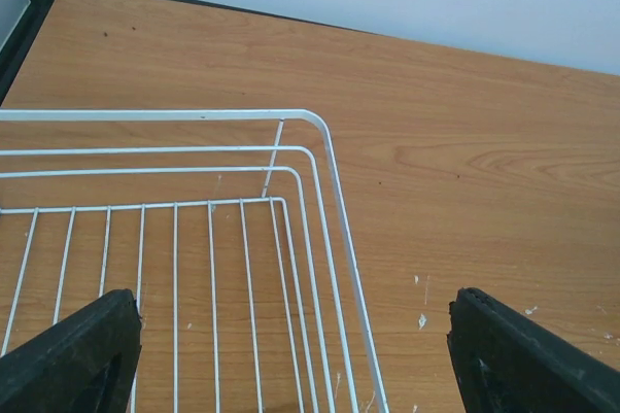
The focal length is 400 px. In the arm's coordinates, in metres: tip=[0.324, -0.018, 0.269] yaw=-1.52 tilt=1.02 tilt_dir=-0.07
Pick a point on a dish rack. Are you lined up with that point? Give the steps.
Dish rack: at (314, 381)
Spot straight below the gripper: (226, 391)
Gap right in the image: about 0.071 m
Gap up in the image: about 0.008 m
Image right, in the arm's axes = (cos(yaw), sin(yaw)) = (cos(-1.52), sin(-1.52)) = (0.051, -0.999)
Image up, in the arm's axes = (-sin(yaw), cos(yaw)) = (0.999, 0.051)
Move = gap right * image right + gap up * image up = 0.071 * (0.051, -0.999) + 0.008 * (0.999, 0.051) = (0.012, -0.071) m
New position = tip + move = (0.324, -0.018) + (0.012, -0.071) = (0.336, -0.089) m
Length of the move = sqrt(0.012^2 + (-0.071)^2) = 0.072 m
Lined up (within 0.02 m)? 0.072 >= 0.02, so no
